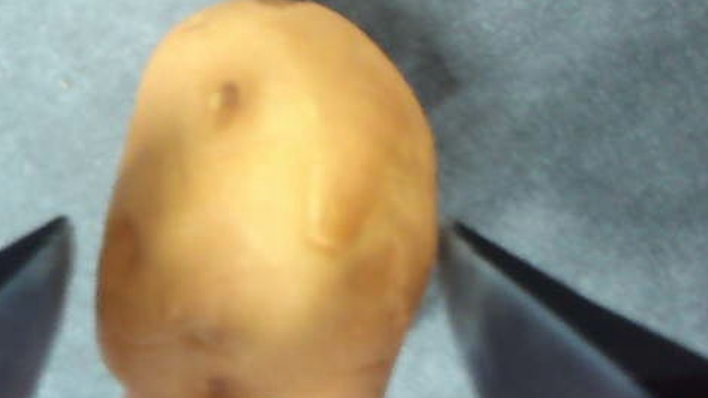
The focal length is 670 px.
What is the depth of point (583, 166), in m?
0.15
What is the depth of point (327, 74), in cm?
10.7
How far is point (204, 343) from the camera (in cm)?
9.9
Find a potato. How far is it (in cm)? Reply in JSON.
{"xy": [268, 255], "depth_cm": 9.7}
